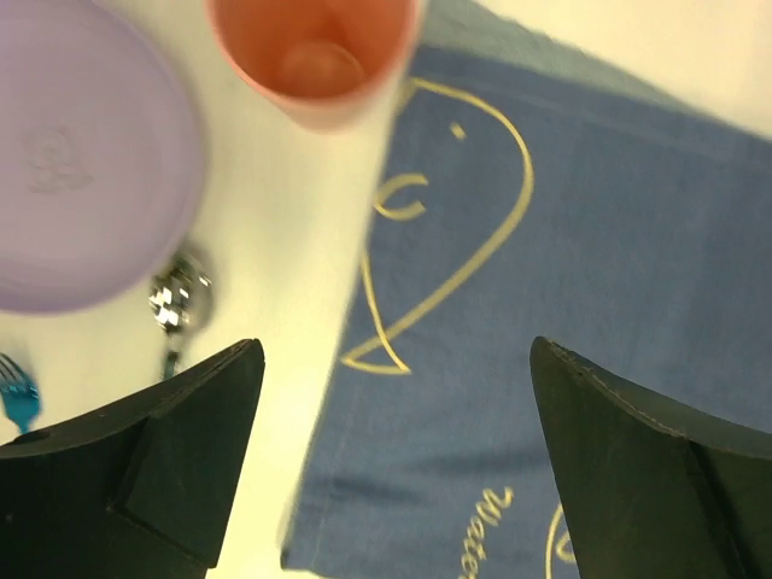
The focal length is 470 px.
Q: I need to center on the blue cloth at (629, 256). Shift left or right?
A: Looks like right.
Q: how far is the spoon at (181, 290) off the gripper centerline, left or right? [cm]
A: It's 13.7 cm left.
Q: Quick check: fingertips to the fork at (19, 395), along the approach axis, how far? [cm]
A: 6.9 cm.
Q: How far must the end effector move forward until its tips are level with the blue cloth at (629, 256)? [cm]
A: The blue cloth at (629, 256): 16.6 cm.
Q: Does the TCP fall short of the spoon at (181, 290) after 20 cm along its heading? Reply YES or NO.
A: NO
